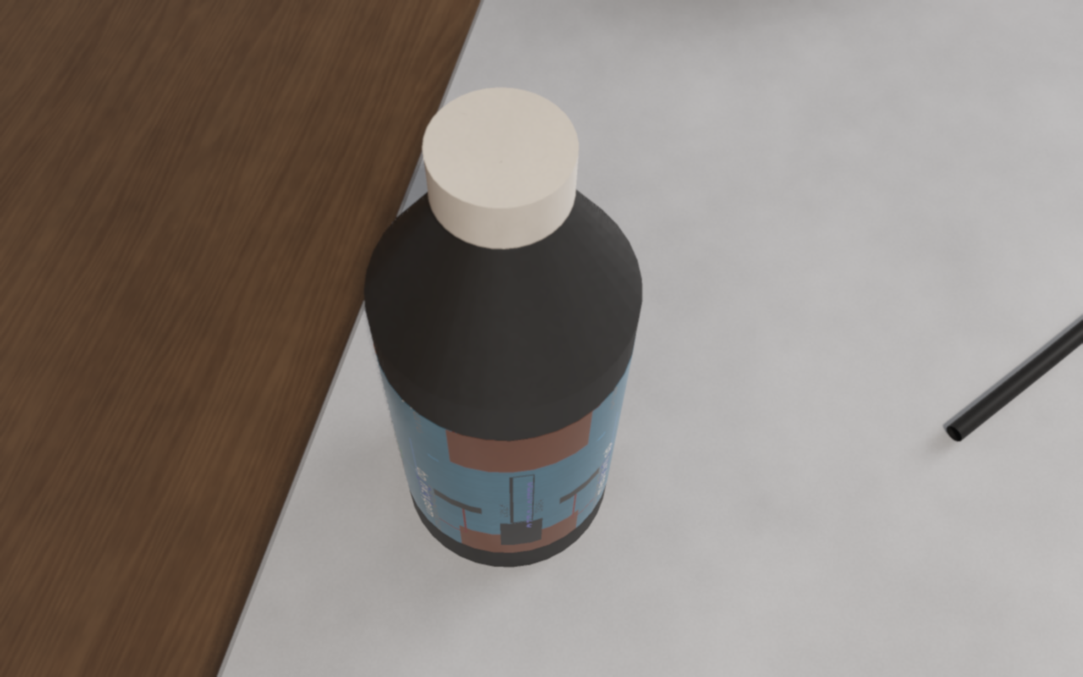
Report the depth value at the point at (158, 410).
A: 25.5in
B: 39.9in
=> B
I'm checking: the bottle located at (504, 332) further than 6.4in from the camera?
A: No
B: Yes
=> B
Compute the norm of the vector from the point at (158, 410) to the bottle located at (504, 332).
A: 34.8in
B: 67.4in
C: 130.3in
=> A
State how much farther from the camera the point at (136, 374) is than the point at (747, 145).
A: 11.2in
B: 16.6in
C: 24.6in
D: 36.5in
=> C
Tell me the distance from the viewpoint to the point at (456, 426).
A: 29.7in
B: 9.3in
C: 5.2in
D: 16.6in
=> B
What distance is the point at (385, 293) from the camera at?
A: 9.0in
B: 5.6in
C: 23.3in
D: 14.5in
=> A
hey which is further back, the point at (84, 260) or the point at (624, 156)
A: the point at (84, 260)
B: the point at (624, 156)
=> A
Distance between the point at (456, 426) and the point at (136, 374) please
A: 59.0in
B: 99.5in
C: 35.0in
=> C
